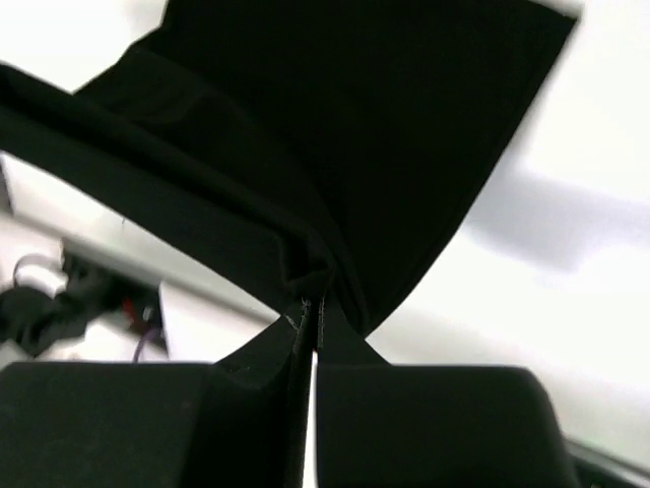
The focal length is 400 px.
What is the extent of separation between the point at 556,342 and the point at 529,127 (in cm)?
17.8

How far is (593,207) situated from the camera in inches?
11.17

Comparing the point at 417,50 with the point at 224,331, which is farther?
the point at 224,331

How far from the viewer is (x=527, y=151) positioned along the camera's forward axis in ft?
0.952

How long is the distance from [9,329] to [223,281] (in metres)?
0.234

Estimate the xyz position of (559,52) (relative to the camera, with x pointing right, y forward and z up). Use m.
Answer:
(0.148, 0.259, 0.124)

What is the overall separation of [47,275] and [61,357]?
173mm

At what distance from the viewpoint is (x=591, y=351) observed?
320 millimetres

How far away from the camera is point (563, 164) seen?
28.3 centimetres

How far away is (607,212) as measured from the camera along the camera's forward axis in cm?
28.1

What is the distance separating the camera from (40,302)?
1.518 feet

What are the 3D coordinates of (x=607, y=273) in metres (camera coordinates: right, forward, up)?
(0.204, 0.294, -0.025)

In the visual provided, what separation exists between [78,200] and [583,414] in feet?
2.143

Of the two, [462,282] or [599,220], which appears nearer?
[599,220]

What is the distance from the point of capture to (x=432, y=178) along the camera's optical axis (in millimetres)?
293

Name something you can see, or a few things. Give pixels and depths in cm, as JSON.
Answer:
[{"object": "clothing", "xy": [396, 122], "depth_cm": 30.0}]

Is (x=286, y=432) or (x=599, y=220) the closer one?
(x=286, y=432)

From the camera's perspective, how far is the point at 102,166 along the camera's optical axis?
19.6 centimetres
